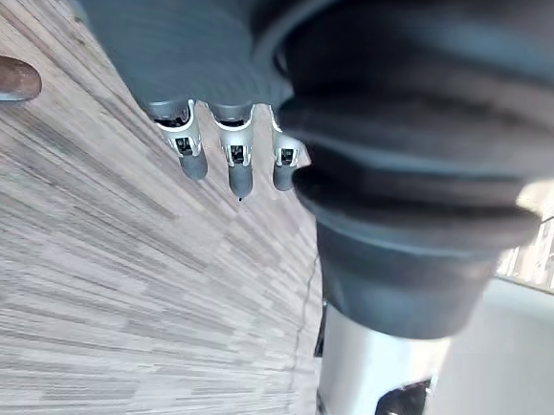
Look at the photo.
> What is the depth value of the spot at (326, 205), in centimetres? Reply in plain English.
In camera coordinates, the spot at (326, 205) has a depth of 6.6 cm.
> Out of the spot at (19, 304) and the spot at (228, 52), which one is the farther away? Reply in plain English.
Depth comparison of the spot at (19, 304) and the spot at (228, 52): the farther is the spot at (19, 304).
> How far back from the lens is the spot at (500, 101), in centimetres? Reply in plain English.
The spot at (500, 101) lies at roughly 5.4 cm from the camera.
> How far does the camera sit from the spot at (374, 185), in centimetres? Reply in plain English.
The camera is separated from the spot at (374, 185) by 6.3 cm.
> Does the spot at (133, 25) sit beyond the 16 cm mark from the camera? (Y/N)
N.
> What is the distance between the camera and the spot at (366, 343), in centimetres? Reply in plain English.
Looking through the camera, the spot at (366, 343) is about 7.9 cm away.
